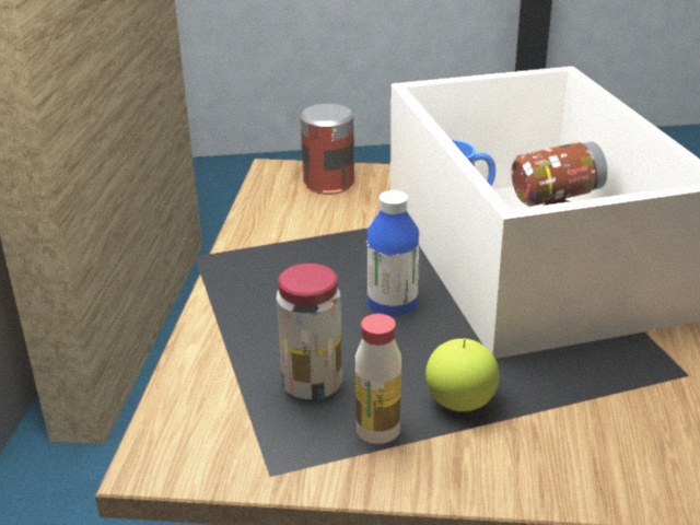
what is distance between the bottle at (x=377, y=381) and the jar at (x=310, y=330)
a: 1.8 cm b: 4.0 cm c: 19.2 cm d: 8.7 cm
d
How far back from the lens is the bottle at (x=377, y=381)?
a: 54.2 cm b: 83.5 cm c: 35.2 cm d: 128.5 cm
b
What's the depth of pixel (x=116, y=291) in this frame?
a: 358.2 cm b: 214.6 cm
b
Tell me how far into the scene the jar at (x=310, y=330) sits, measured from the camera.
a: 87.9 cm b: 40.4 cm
a
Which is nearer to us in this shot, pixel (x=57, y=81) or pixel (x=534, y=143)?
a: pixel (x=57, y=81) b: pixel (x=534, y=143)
b
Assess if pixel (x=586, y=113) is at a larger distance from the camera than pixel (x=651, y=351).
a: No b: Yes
b
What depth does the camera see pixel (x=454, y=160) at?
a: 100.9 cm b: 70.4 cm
a
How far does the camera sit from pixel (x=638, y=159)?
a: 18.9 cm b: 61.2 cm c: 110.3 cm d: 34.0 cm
c
